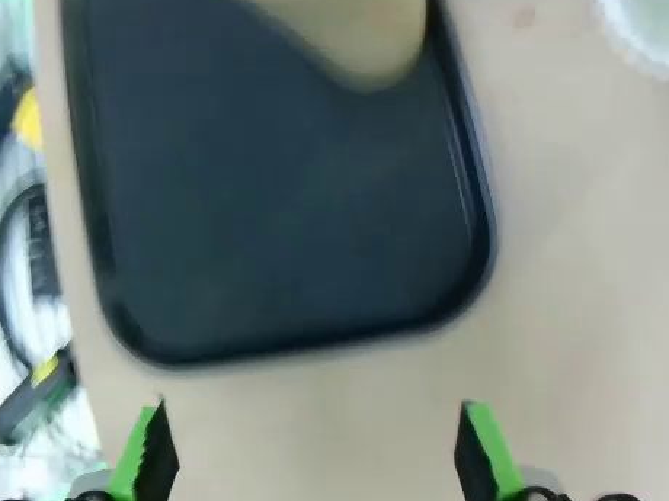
**How far does point (668, 407) lie from the point of view of this shot?**
The photo places point (668, 407) at a depth of 0.266 m.

**Need to know if point (48, 74) is further from the camera than point (630, 484). Answer yes or no.**
Yes

**Looking at this photo, is point (551, 195) or point (284, 427) farther from where the picture was taken?**
Depth comparison of point (551, 195) and point (284, 427): the farther is point (284, 427).

**I'd like the distance from the camera to point (325, 96).**
The range from the camera to point (325, 96) is 0.306 m.

**How far away from the viewer does point (259, 263) sit?**
The camera is separated from point (259, 263) by 0.321 m.

**Next, the distance between point (551, 195) and point (48, 74).**
The actual distance between point (551, 195) and point (48, 74) is close to 0.366 m.

**What's the distance between point (284, 427) and point (259, 263)?**
The Euclidean distance from point (284, 427) to point (259, 263) measures 0.107 m.

